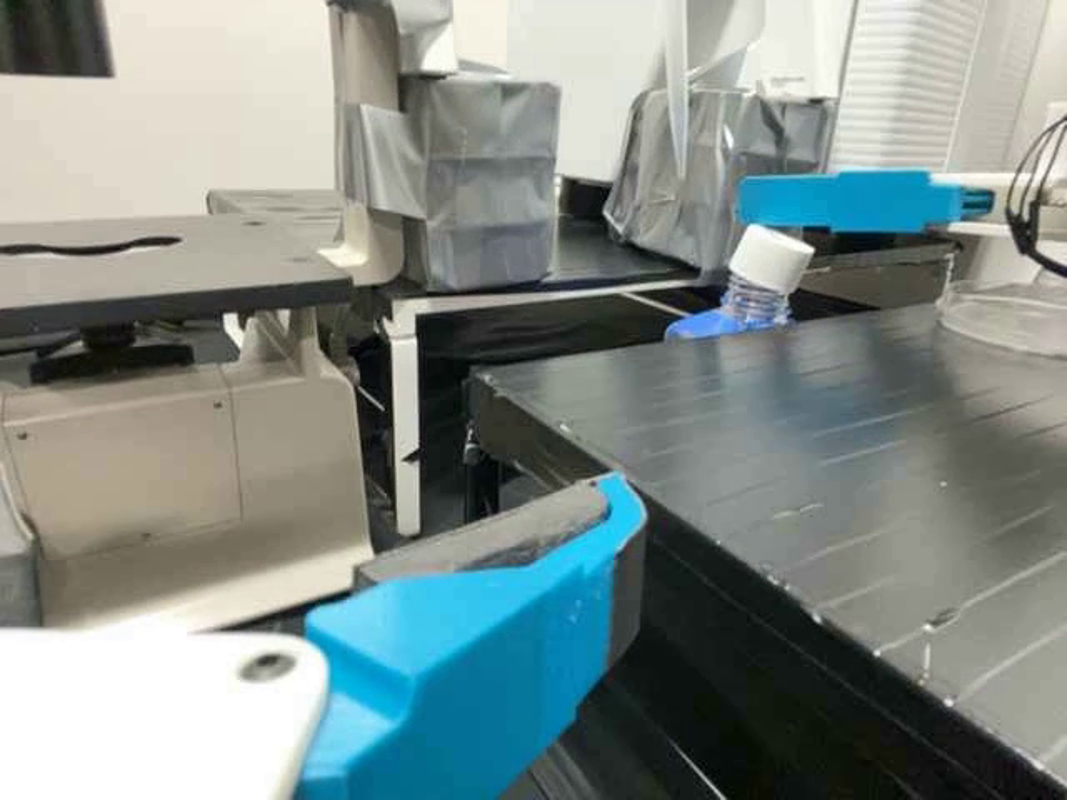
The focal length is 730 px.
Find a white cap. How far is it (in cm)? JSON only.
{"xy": [772, 259], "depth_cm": 37.5}
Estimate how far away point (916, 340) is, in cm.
36.8
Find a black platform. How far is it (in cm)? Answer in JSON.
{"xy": [851, 479], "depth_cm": 22.3}
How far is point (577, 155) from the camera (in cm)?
66.8
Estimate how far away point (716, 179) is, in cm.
46.6
